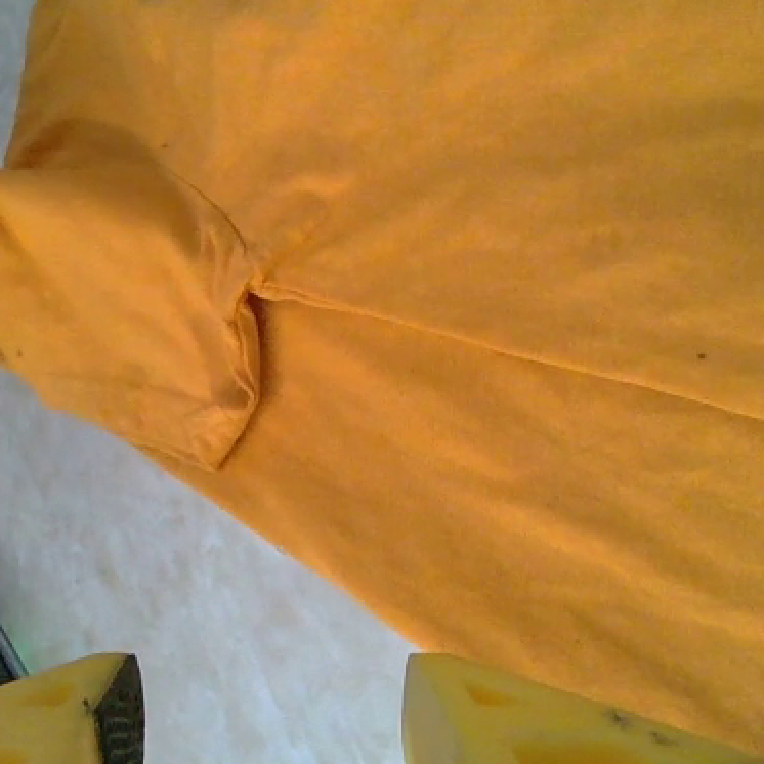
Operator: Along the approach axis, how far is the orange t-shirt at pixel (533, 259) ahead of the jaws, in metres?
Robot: Still 0.134 metres.
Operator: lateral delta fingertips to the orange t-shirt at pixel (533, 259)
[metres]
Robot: 0.069 metres right or so.
